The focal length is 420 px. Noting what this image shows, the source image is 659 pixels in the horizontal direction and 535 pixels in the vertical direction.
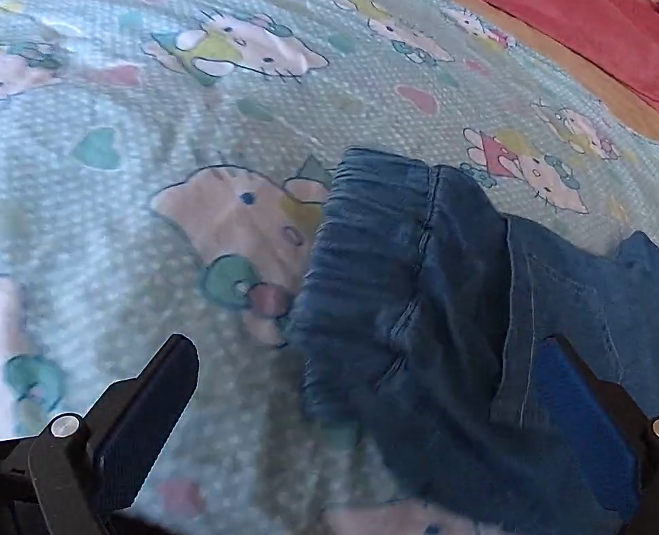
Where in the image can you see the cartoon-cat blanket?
[92,99]

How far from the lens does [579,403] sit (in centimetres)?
7.9

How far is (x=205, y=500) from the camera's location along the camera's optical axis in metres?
0.125

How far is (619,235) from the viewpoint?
30.1cm

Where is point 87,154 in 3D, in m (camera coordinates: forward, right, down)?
(0.172, -0.118, -0.051)

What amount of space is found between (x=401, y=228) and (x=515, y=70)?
1.301 feet

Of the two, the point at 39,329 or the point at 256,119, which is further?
the point at 256,119

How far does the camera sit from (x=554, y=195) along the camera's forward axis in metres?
0.295

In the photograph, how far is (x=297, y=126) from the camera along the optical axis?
0.238 metres

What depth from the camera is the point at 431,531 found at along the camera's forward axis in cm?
14.3

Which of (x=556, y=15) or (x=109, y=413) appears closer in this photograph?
(x=109, y=413)

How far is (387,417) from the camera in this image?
0.427ft

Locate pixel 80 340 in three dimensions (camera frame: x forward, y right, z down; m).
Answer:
(0.136, -0.094, 0.029)

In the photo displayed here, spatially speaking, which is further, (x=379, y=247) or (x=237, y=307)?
(x=237, y=307)

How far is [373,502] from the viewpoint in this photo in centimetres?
14.3

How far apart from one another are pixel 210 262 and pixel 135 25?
0.681ft

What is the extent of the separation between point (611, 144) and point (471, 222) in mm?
383

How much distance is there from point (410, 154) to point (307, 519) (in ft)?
0.708
